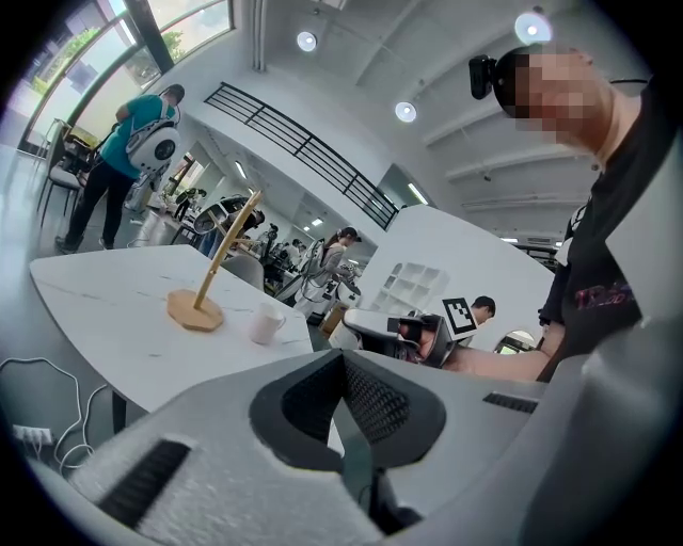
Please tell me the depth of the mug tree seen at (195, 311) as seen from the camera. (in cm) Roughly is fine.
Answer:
approximately 31 centimeters
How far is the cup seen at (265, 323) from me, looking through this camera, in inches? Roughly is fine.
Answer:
approximately 16 inches
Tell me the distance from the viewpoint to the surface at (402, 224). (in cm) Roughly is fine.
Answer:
approximately 362 centimeters
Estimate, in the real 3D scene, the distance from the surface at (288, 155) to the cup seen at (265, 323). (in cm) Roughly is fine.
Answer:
approximately 407 centimeters
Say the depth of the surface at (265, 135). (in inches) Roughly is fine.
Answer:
approximately 114 inches
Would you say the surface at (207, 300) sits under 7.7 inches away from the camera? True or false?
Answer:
false
